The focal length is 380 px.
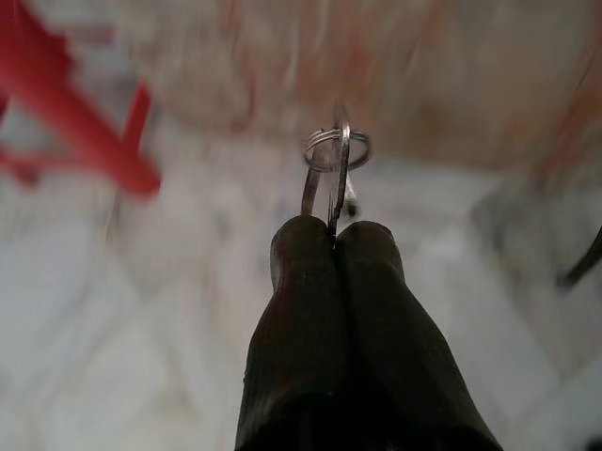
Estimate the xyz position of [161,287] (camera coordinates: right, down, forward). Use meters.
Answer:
(-0.276, 0.119, 0.756)

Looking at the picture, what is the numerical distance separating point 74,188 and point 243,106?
0.558 meters

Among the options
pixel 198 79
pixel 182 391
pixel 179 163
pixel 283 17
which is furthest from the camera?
pixel 179 163

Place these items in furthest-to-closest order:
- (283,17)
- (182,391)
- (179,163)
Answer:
(179,163) > (182,391) > (283,17)

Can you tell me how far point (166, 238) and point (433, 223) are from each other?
1.800 feet

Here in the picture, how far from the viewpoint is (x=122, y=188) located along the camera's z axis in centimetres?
78.3

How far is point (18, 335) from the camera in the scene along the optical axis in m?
0.773

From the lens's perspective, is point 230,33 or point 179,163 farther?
point 179,163

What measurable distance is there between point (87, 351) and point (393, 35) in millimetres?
765

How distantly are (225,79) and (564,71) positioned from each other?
342 mm

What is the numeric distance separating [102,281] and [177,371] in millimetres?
248

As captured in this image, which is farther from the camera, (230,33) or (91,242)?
(91,242)

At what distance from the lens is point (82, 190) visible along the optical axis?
0.841 meters

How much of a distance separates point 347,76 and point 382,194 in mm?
423

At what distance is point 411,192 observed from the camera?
2.601 ft

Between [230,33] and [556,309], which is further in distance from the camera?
[556,309]

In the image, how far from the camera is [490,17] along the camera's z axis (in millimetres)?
287

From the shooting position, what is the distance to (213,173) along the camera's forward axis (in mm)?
819

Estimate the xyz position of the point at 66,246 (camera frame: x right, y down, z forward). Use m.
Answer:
(-0.498, 0.039, 0.808)

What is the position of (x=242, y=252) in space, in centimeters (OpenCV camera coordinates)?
(-11.6, 4.8, 75.7)

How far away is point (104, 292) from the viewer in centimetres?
77.0

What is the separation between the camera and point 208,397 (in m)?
0.671

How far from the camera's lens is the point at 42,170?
0.868 metres
